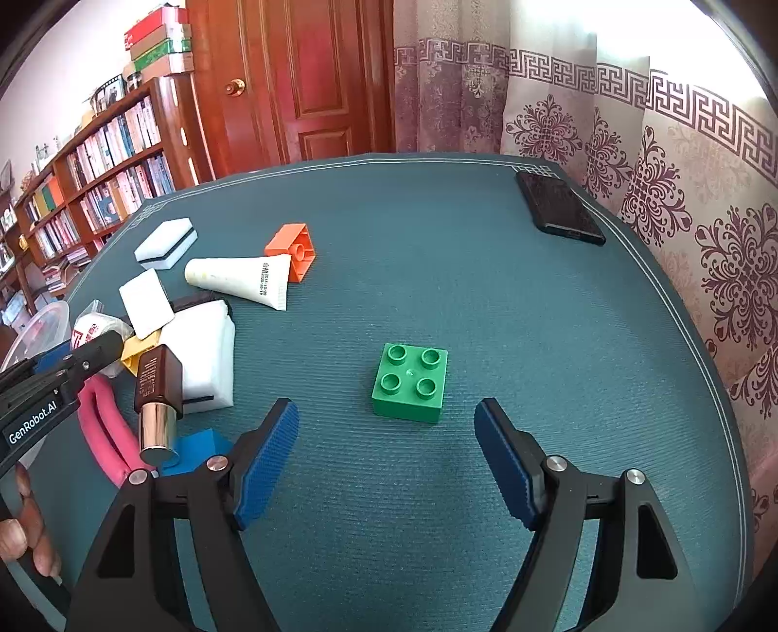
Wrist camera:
Operator: As seen in the frame, should the phone be carried up or down to reach the green brick @ <411, 382>?
Options: down | up
Robot: down
Operator: Which way, left or right, should the green brick @ <411, 382> be dragged across the image to reach the phone?
Options: left | right
Robot: right
Operator: is the green brick @ <411, 382> more than 2 cm across
Options: No | Yes
Robot: Yes
Operator: Thinking about the green brick @ <411, 382>, would the phone need to go farther away from the camera or closer to the camera to end up in the same spot?
Options: farther | closer
Robot: closer
